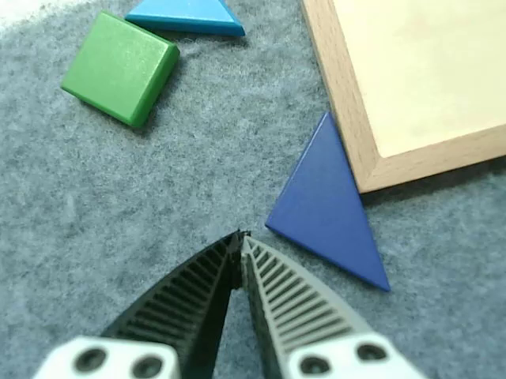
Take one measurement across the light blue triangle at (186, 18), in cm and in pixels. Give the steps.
Real size ≈ 4.3 cm
Endpoints: (125, 18), (236, 18)
Size in pixels = 236 - 125 = 111 px
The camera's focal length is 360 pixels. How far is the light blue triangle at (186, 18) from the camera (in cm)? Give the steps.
Distance from the camera = focal length * real size / size in pixels = 360 * 4.3 / 111 = 13.9 cm
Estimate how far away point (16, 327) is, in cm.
14.6
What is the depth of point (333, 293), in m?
0.094
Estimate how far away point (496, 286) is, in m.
0.121
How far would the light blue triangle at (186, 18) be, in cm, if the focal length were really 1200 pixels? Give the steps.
Distance from the camera = focal length * real size / size in pixels = 1200 * 4.3 / 111 = 46.5 cm
